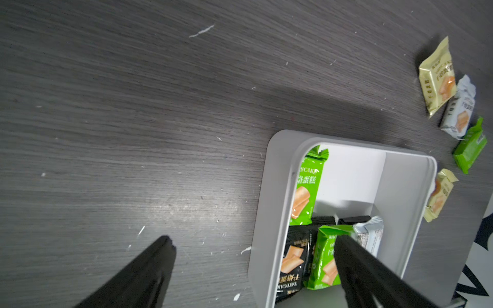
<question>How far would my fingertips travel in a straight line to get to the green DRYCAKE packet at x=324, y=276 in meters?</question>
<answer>0.160 metres, roughly.</answer>
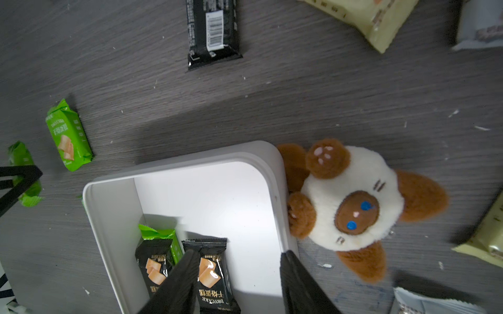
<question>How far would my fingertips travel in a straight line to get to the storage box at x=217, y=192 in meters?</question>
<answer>0.096 metres, roughly.</answer>
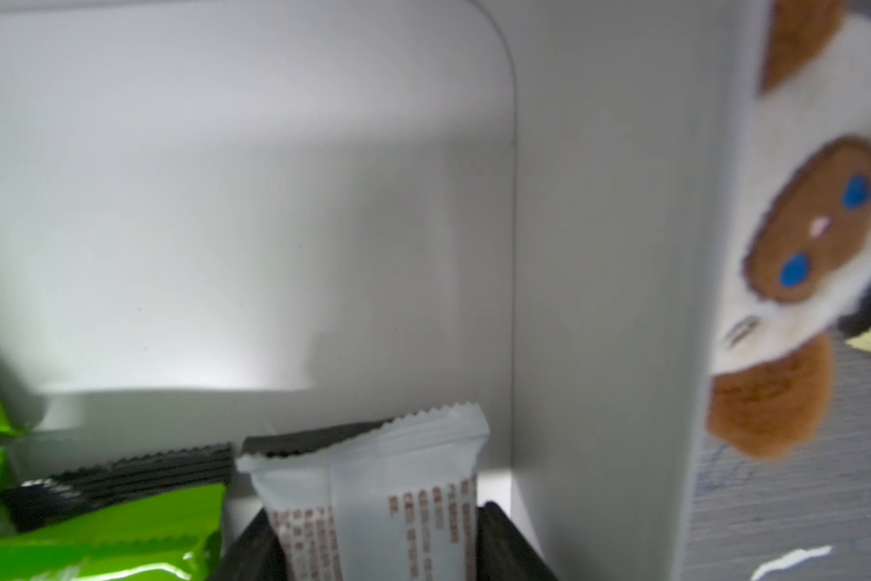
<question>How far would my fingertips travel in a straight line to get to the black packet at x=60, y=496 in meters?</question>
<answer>0.085 metres, roughly.</answer>
